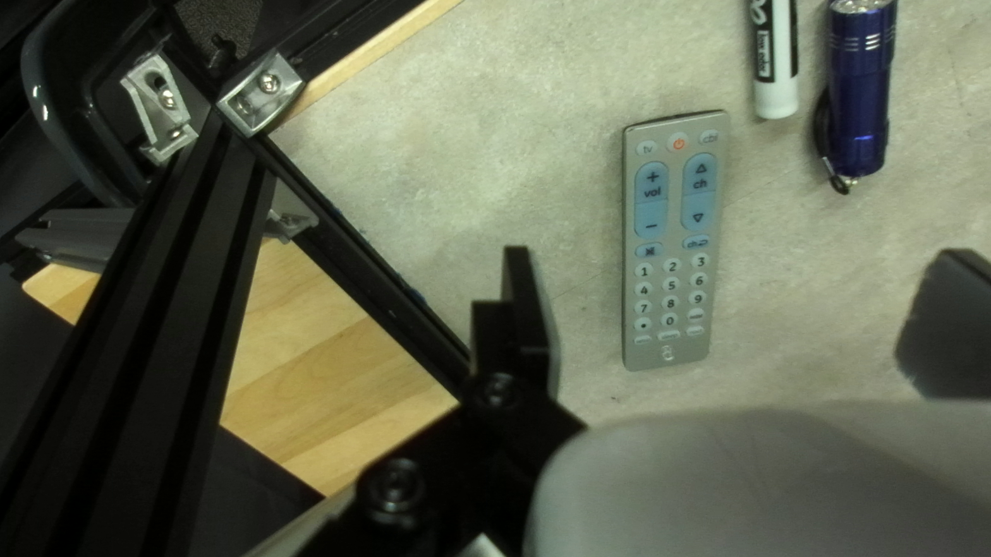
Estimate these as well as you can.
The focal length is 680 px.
Suppose the blue flashlight was accidentally set down in the remote control's spot. To return it, should it go right or left in this view? Return JSON.

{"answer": "right"}

Taking error as where the robot ended minus where it should be, in image x increasing rightward: if it should be at the blue flashlight but ended at the remote control, is the error positive or negative? Return JSON.

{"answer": "negative"}

